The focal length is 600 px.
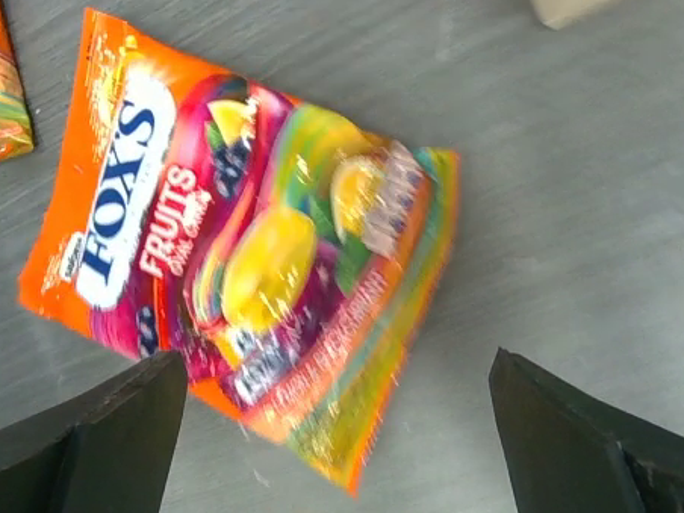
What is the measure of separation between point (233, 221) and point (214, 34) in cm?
8.4

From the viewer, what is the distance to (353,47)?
0.239m

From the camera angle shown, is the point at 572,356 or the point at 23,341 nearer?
the point at 572,356

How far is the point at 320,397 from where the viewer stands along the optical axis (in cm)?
22.7

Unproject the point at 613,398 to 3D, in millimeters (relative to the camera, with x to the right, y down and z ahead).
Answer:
(101, 53, 217)

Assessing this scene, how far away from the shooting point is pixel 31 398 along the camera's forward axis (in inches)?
11.52

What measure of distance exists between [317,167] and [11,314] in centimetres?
18.1

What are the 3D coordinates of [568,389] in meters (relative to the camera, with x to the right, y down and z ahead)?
(0.043, 0.025, 0.112)

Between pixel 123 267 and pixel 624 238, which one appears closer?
pixel 624 238

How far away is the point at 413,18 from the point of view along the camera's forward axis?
0.232m

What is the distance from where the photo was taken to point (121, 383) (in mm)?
115

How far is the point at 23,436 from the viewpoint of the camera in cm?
8.8

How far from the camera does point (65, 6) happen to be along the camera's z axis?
0.277 m

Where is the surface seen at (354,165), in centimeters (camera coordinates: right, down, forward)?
(0.5, -3.3, 21.8)

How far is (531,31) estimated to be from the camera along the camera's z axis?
22.1cm

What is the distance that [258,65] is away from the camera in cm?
25.1

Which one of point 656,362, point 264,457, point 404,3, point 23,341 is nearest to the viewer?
point 656,362

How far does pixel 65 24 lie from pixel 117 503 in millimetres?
246

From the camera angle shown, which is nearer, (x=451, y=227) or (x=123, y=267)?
(x=451, y=227)

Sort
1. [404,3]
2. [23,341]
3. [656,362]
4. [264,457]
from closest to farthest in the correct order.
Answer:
[656,362] < [404,3] < [264,457] < [23,341]

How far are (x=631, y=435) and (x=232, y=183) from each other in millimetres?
178

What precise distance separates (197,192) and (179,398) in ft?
0.371

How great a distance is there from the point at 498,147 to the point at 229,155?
103 mm
